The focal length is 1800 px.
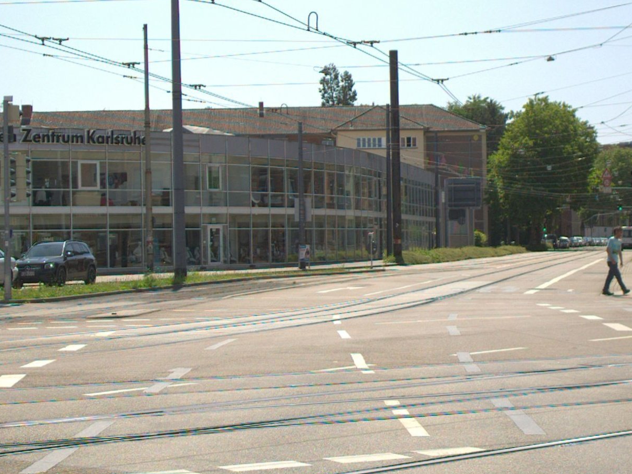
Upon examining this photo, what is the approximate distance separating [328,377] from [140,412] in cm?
387

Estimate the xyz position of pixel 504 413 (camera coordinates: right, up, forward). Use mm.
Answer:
(1501, -1396, 14420)

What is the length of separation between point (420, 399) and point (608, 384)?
2247 mm

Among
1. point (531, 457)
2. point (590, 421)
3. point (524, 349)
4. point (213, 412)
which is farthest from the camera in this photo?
point (524, 349)

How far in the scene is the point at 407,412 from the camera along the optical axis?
47.1 ft

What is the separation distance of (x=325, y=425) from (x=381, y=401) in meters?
2.05

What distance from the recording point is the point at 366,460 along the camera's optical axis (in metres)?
11.3

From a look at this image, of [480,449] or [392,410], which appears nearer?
[480,449]

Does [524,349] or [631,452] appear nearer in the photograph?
[631,452]

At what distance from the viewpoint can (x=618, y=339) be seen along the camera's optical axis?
23807 mm

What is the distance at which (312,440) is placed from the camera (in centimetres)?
1245

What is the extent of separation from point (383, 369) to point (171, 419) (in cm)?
579

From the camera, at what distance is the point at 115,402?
15694 mm

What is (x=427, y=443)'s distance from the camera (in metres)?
12.2

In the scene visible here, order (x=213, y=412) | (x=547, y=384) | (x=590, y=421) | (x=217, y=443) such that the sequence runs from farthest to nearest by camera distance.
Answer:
(x=547, y=384) → (x=213, y=412) → (x=590, y=421) → (x=217, y=443)

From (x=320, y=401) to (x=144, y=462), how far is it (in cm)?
448

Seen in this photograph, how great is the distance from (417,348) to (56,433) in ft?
31.5

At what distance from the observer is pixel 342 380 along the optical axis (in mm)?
17774

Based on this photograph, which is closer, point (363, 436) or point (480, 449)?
point (480, 449)

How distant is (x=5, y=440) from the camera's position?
1271 centimetres

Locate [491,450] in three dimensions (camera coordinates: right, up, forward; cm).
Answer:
(115, -138, 1183)

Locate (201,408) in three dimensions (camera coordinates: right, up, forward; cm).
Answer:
(-96, -143, 1505)

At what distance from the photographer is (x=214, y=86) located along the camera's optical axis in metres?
48.6
